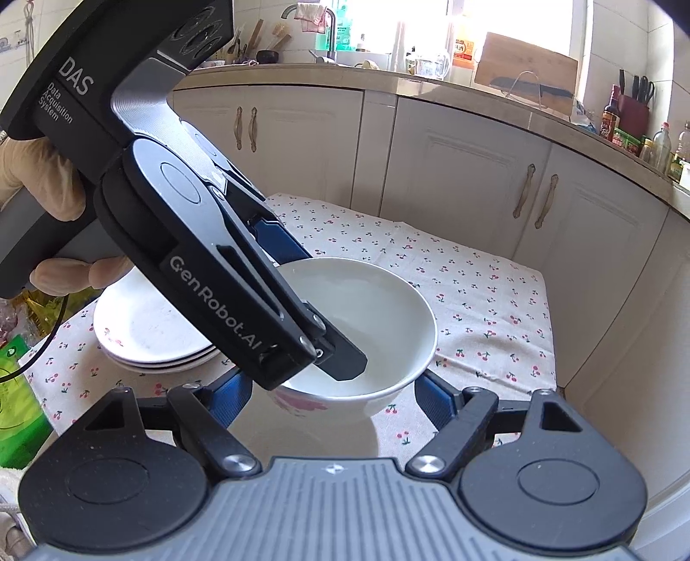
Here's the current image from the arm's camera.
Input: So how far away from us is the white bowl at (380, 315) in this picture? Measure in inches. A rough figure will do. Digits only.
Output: 7
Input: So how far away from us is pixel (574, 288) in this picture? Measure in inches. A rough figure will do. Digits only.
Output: 27
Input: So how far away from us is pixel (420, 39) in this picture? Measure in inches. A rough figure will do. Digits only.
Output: 34
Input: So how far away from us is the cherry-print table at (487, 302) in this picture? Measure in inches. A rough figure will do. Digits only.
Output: 16
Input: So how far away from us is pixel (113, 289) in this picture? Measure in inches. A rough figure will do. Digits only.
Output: 12
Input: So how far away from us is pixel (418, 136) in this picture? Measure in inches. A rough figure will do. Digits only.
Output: 27
